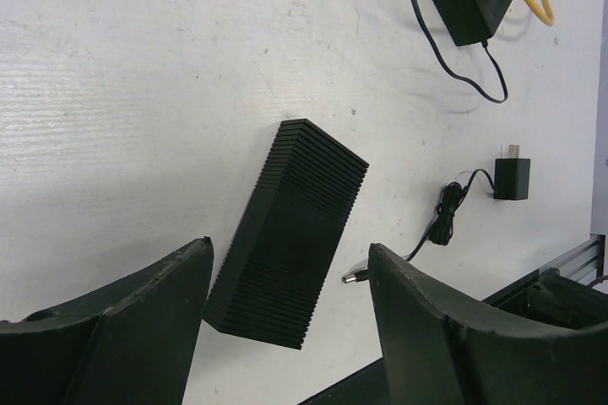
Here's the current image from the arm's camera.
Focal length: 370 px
- Give the black plug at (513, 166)'s location relative to the fingertip point as (x, y, z) in cm; axes follow the camera with x right, y down, z forward.
= (24.6, -6.3, 26.3)
- Estimate the position of the black wall adapter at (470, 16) with respect to the gripper's fingertips: three numbers x, y, z in cm, camera axes x right, y down, z forward.
= (15.7, -18.7, 17.3)
